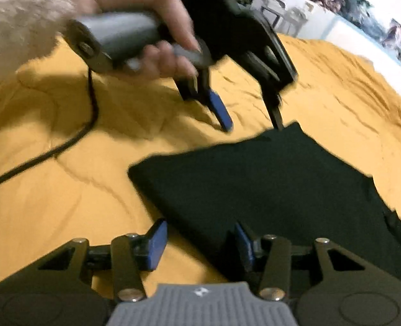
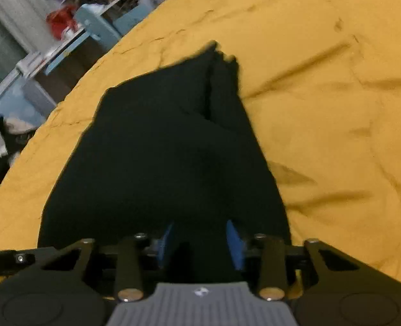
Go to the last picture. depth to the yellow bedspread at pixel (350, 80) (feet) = 0.7
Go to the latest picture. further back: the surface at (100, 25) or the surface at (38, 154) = surface at (100, 25)
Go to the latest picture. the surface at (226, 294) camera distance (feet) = 0.2
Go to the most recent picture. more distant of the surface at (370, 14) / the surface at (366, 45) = surface at (370, 14)
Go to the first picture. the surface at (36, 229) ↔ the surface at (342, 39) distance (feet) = 7.1
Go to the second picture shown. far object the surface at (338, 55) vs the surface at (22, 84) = surface at (22, 84)
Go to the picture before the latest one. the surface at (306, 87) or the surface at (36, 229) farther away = surface at (306, 87)
